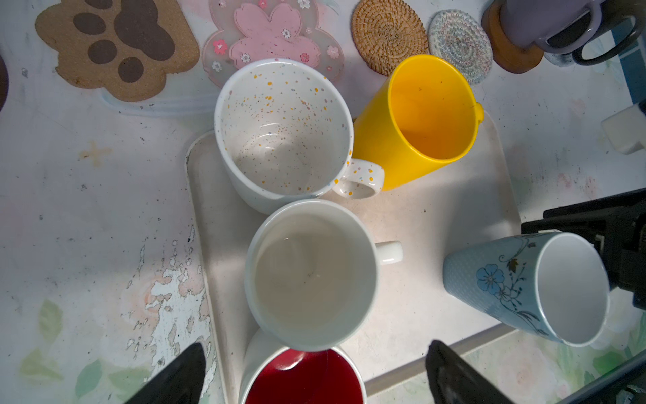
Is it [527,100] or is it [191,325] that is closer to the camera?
[191,325]

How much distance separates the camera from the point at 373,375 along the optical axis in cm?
23.6

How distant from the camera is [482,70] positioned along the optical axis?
318 millimetres

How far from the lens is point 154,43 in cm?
21.8

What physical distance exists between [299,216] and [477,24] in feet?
1.281

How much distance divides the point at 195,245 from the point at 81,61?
0.183 metres

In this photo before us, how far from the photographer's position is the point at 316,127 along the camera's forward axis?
0.193 meters

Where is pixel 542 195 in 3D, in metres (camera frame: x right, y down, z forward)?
(0.329, -0.026, 0.328)

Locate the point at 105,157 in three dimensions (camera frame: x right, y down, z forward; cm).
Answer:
(-18.6, -4.7, 20.0)

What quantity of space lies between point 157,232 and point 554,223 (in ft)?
1.308

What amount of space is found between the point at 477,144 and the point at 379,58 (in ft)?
0.554

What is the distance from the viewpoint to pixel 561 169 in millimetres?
344

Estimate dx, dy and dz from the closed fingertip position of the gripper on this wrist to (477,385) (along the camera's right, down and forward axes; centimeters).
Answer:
(4.7, -0.3, -2.9)

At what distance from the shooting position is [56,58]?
0.197 meters

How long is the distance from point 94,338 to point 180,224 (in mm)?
106

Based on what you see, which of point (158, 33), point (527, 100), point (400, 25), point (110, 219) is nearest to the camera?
point (110, 219)

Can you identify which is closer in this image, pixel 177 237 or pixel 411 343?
pixel 177 237

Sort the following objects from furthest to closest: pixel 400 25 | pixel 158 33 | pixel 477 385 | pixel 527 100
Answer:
pixel 527 100, pixel 400 25, pixel 158 33, pixel 477 385

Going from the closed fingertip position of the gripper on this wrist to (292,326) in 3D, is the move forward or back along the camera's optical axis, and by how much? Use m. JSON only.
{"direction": "forward", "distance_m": 0.054}

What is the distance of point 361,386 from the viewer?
149 mm

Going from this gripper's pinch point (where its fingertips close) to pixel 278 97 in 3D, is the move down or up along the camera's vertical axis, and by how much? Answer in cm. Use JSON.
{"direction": "up", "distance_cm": 13.4}

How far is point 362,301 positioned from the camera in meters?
0.144

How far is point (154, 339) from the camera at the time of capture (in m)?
0.195

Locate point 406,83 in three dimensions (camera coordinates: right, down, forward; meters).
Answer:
(0.076, -0.103, 0.191)

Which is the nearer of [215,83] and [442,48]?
[215,83]

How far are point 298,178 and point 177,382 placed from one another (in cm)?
17.8

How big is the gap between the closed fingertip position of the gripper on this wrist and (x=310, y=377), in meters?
0.153
